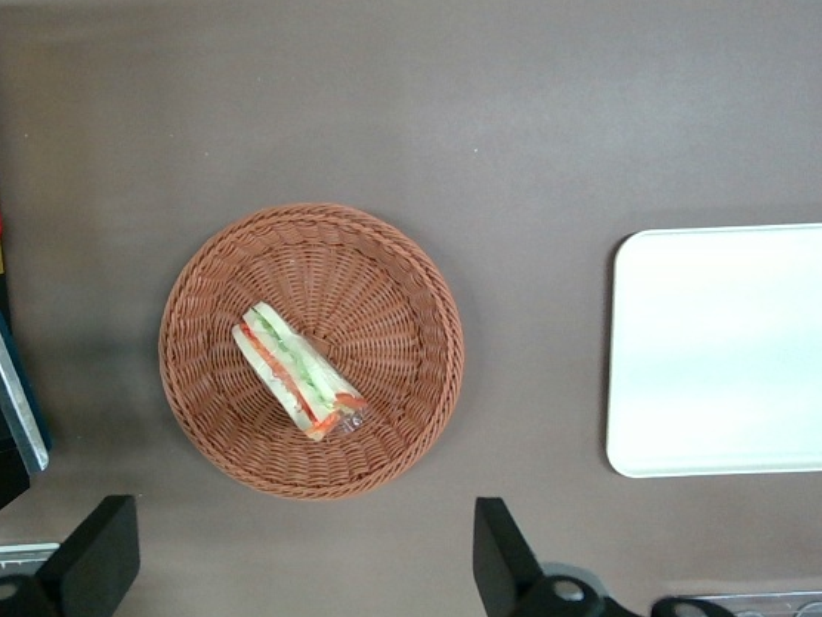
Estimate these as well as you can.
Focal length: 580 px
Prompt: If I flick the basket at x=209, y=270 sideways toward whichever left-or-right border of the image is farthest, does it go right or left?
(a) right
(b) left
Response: (a) right

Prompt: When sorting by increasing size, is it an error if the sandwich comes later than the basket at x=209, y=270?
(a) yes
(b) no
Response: (a) yes

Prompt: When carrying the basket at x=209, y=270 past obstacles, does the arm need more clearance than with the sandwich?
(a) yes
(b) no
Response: (a) yes

